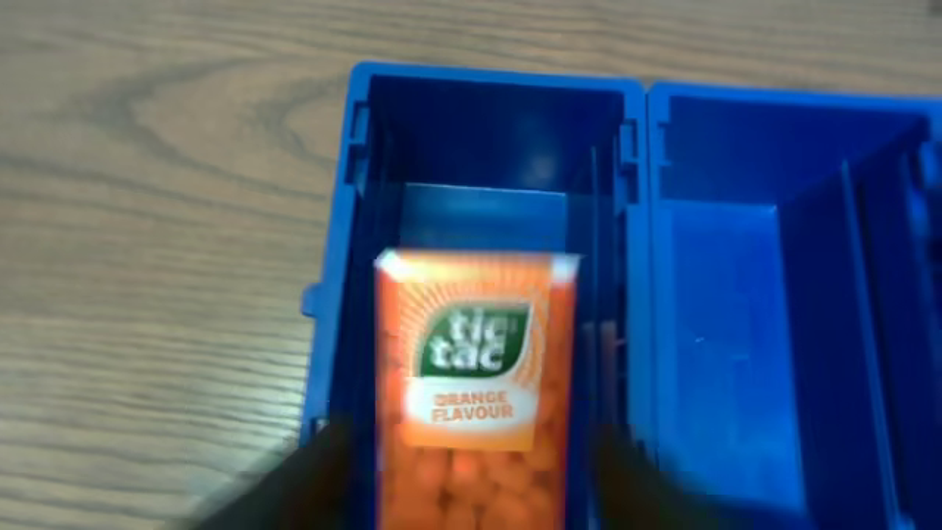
1. Is the tray at <636, 221> supposed to come closer to the camera or go farther from the camera to get to the orange candy box at <471, 390>?
closer
2. What lateral direction should the gripper take to retreat from the tray at <636, 221>?
left
3. If you use the orange candy box at <471, 390> as a reference, is the tray at <636, 221> on the left or the right in the photo?
right
